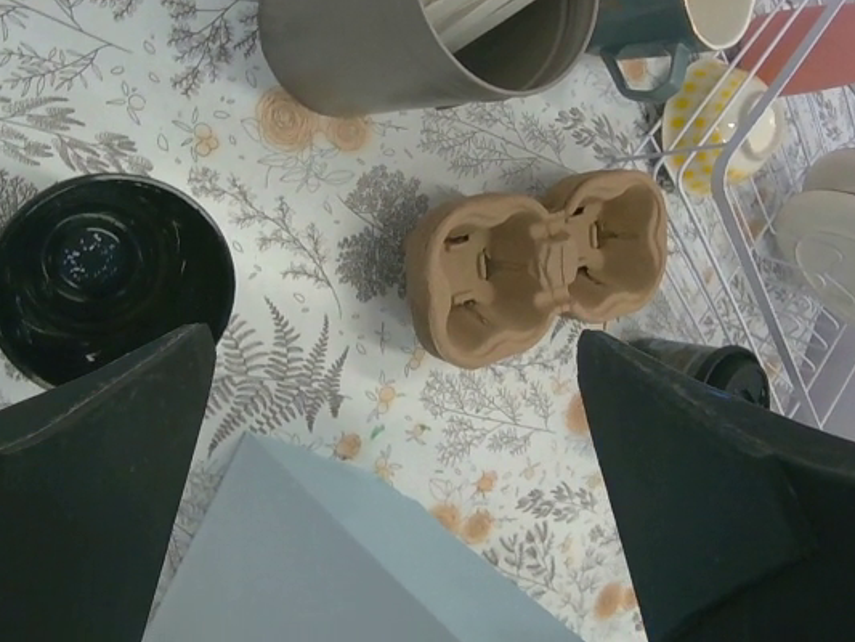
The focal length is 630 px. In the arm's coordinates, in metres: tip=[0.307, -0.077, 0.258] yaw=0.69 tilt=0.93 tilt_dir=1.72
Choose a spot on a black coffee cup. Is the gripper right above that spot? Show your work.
Black coffee cup: pixel (109, 260)
Going straight down, the gripper lands at: (199, 274)
Error right in the image ≈ -0.025 m
Error up in the image ≈ 0.001 m
Image right, in the arm's axes = (cos(yaw), sin(yaw)) = (cos(0.69), sin(0.69)) = (0.771, 0.637)
Image up, in the arm's axes = (-sin(yaw), cos(yaw)) = (-0.637, 0.771)
Move = error right * image right + error up * image up = -0.025 * (0.771, 0.637) + 0.001 * (-0.637, 0.771) = (-0.020, -0.015) m
Target = tip + move = (0.307, -0.077) + (-0.020, -0.015) = (0.287, -0.092) m
Distance to move = sqrt((-0.020)^2 + (-0.015)^2) = 0.025 m
Lined up (within 0.02 m)? 0.025 >= 0.02, so no
